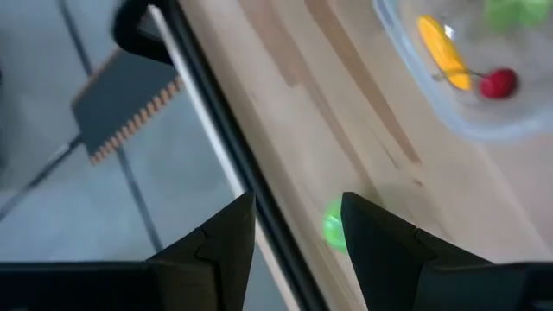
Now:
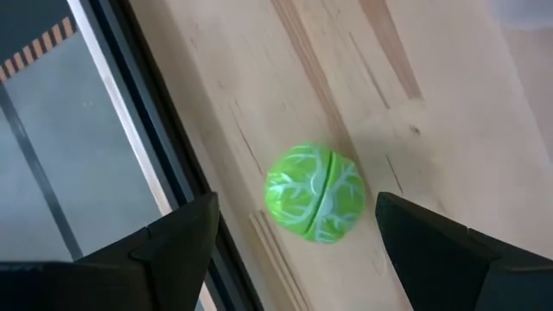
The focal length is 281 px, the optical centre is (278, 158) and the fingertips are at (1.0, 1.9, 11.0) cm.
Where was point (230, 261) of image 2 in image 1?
[305, 274]
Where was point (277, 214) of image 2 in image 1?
[330, 241]
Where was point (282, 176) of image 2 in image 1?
[331, 217]
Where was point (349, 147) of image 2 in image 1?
[375, 194]
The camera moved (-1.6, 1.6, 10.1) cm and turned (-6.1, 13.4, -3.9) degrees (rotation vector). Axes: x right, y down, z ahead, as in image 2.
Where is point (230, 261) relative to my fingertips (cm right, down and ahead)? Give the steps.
Same point in image 1: (305, 274)
Lens distortion: small
With the camera's turn undone = (305, 274) rotated by (6.1, -13.4, 3.9) degrees = (232, 240)
Shift in y = 240 - 261 = -21 px
Pixels from centre = 240 - 158 = 82 px
Depth = (focal length * move down - pixels from centre * move ahead) / shift = (281 * 1.6 - 82 * 10.1) / (-21) = (449.6 - 828.2) / (-21) = -378.6 / (-21) = 18.0 cm
Right of the camera = (x - centre x) * depth / focal length = (230 - 278) * 18.0 / 281 = -3.1 cm
Down from the camera = (y - centre y) * depth / focal length = (261 - 158) * 18.0 / 281 = 6.6 cm
Offset = (right, down, depth) - fingertips = (-3.1, 6.6, 18.0) - (1.0, 1.9, 11.0) = (-4.1, 4.7, 7.0) cm
Would the fingertips close on that exact spot? no
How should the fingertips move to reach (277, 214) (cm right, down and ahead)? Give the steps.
Same point in image 1: (330, 241)
Lens distortion: small
With the camera's turn undone = (330, 241) rotated by (6.1, -13.4, 3.9) degrees = (259, 209)
Shift in x = 259 - 277 = -18 px
Pixels from centre = 259 - 278 = -19 px
Depth = (focal length * move right - pixels from centre * move ahead) / shift = (281 * (-1.6) - (-19) * 10.1) / (-18) = (-449.6 - (-191.9)) / (-18) = -257.7 / (-18) = 14.3 cm
Right of the camera = (x - centre x) * depth / focal length = (277 - 278) * 14.3 / 281 = -0.1 cm
Down from the camera = (y - centre y) * depth / focal length = (214 - 158) * 14.3 / 281 = 2.8 cm
Offset = (right, down, depth) - fingertips = (-0.1, 2.8, 14.3) - (1.0, 1.9, 11.0) = (-1.1, 0.9, 3.3) cm
Would the fingertips close on that exact spot? no
